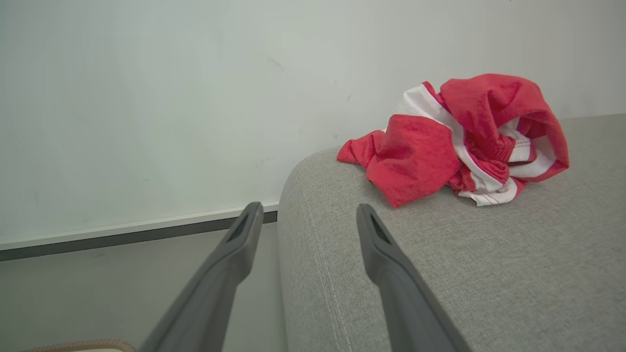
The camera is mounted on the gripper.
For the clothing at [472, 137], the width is 104 mm.
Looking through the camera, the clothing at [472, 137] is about 201 mm away.
